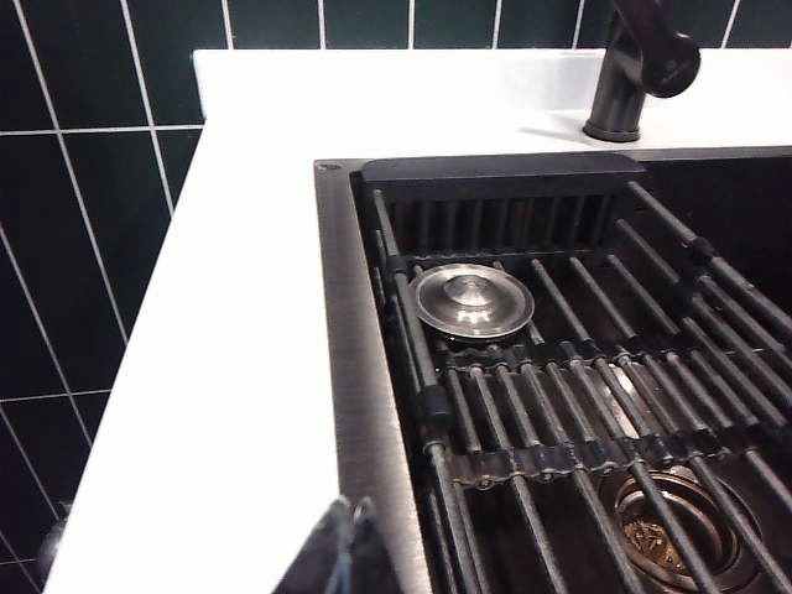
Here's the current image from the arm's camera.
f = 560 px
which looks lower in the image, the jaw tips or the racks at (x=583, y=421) the jaw tips
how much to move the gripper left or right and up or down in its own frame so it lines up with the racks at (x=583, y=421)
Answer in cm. right by 10.3 cm, down by 12.7 cm
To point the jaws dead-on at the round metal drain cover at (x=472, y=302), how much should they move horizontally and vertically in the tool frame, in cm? right by 5.0 cm, down by 10.1 cm
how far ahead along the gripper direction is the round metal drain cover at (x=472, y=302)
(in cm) approx. 25.6 cm
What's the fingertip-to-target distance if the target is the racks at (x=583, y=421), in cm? approx. 23.7 cm
